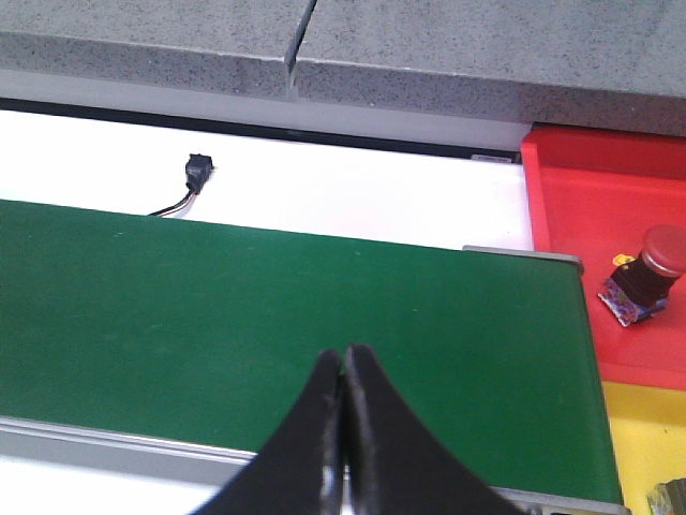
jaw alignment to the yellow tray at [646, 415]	right 0.196m, then down 0.155m
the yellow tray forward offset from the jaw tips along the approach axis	0.190m
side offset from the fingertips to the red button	right 0.209m
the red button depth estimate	0.352m
